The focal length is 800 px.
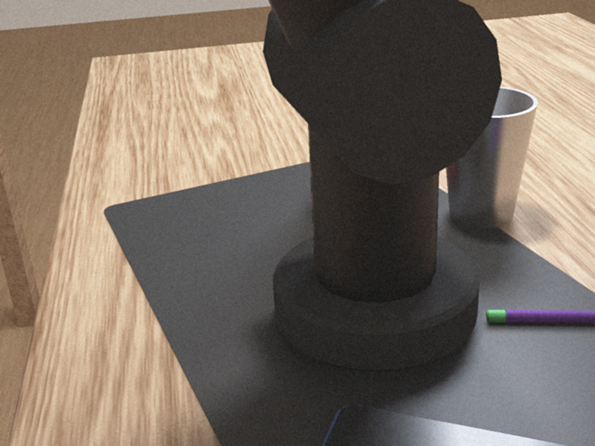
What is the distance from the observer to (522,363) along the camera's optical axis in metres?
0.505

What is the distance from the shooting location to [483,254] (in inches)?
24.73

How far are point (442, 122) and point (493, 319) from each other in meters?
0.164

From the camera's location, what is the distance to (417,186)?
48.2 cm

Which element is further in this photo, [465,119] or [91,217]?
[91,217]

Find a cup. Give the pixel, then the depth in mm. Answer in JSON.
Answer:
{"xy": [493, 164], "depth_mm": 632}

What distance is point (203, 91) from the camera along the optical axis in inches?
40.96

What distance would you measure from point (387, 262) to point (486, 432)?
4.66 inches

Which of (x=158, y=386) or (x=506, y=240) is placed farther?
(x=506, y=240)

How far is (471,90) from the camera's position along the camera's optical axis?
442 millimetres

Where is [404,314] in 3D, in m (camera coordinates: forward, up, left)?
(0.499, -0.057, -0.067)

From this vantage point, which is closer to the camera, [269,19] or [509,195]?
[269,19]

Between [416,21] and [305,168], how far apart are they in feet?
1.277

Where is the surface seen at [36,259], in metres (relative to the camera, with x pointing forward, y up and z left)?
(2.216, -0.103, 0.726)

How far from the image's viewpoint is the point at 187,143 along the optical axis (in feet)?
2.882

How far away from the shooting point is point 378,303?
0.511 m

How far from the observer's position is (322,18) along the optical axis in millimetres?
426

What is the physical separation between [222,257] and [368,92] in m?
0.261
